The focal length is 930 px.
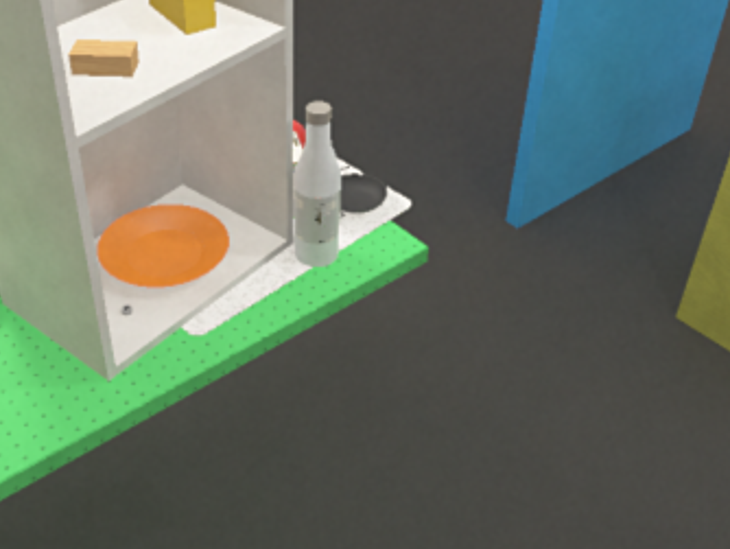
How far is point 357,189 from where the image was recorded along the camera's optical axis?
1384mm

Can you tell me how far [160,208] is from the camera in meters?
1.284

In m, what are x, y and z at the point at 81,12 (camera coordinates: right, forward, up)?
(-0.337, 1.066, 0.312)

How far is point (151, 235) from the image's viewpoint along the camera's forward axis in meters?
1.261

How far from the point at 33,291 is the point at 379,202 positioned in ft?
1.671

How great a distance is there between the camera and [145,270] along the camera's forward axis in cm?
120.6

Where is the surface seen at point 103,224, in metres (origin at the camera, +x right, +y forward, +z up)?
(-0.361, 1.258, 0.069)

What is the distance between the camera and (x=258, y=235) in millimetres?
1278

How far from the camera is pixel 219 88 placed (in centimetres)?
119.3

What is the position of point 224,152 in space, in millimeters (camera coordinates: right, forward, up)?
(-194, 1258, 168)

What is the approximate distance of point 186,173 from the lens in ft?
4.395

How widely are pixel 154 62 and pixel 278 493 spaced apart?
1.095 metres

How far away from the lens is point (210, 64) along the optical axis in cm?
99.0

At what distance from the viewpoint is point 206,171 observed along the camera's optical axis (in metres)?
1.307
